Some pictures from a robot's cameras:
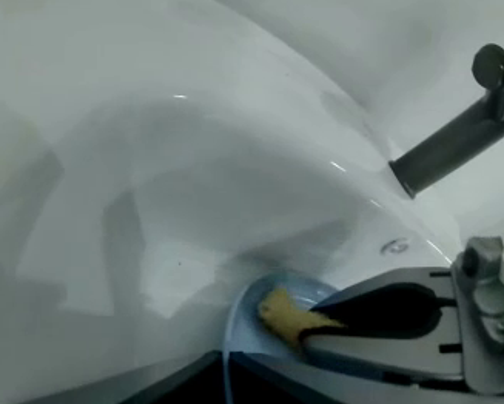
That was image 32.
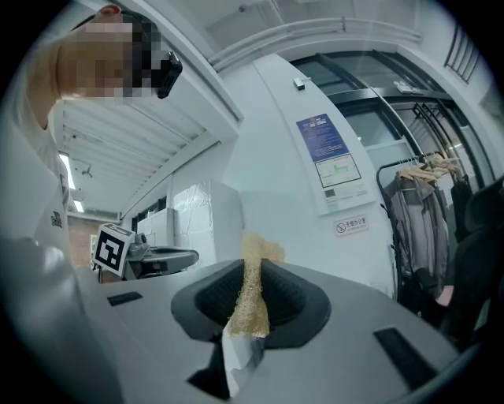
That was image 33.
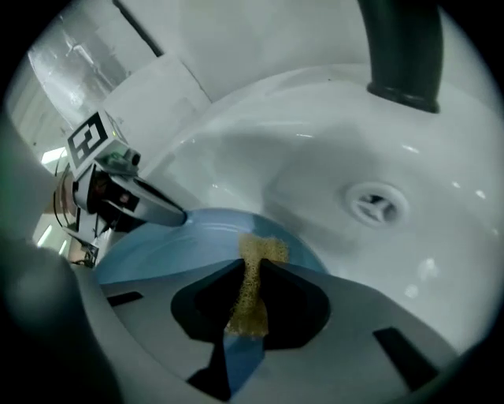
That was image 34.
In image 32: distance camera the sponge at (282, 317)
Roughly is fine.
15 centimetres
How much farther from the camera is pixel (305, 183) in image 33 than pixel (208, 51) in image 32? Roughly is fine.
73 centimetres
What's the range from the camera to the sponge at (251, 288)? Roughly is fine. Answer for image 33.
10 centimetres
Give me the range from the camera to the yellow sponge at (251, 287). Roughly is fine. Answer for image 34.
10 centimetres
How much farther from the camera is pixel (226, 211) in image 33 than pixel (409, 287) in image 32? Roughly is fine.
66 centimetres
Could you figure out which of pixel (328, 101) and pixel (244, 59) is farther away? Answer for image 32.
pixel (328, 101)
